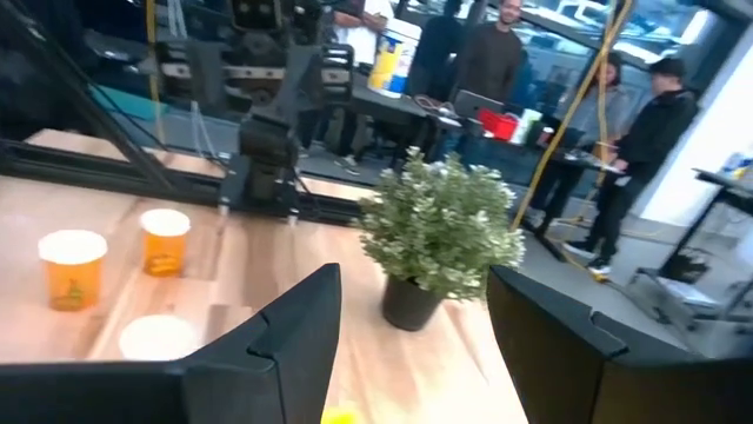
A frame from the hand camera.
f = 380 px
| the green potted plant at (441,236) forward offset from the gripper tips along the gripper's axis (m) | 0.269 |
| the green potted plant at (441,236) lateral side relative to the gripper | right |
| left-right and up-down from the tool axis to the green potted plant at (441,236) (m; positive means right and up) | 0.049, -0.107 |
